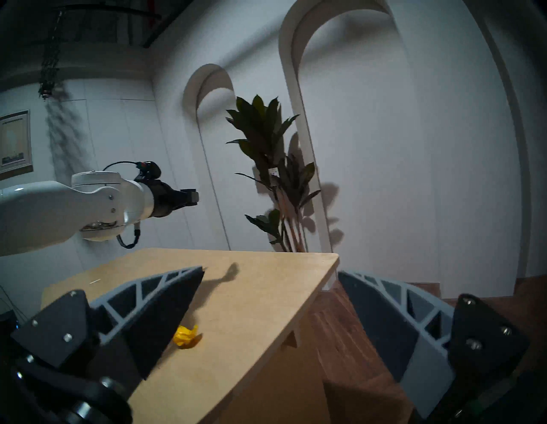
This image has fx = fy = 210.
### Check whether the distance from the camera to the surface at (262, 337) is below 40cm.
yes

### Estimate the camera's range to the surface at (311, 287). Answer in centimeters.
37.6cm

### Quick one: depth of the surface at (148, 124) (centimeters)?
225.0cm

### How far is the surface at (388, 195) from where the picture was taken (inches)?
55.1in

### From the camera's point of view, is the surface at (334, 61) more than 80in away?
no

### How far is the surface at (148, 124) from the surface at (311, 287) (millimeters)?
2656mm

